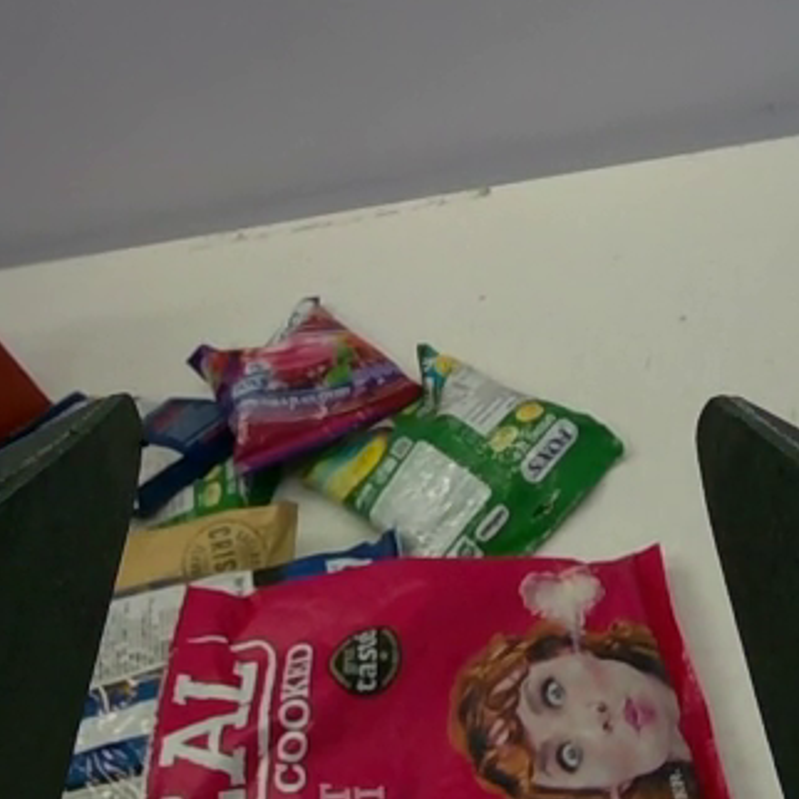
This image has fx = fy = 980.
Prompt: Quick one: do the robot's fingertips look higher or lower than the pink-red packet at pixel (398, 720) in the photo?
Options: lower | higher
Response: higher

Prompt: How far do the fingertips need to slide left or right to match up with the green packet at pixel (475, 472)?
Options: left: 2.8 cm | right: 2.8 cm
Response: right: 2.8 cm

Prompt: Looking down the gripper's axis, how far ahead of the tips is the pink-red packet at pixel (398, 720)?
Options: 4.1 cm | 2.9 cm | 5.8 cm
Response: 4.1 cm

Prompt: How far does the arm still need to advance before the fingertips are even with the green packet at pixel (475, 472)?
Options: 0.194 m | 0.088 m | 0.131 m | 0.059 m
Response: 0.194 m

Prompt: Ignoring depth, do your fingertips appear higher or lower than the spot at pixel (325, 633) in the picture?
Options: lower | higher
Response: higher

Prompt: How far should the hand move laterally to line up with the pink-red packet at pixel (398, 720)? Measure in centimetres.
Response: left: 1.0 cm

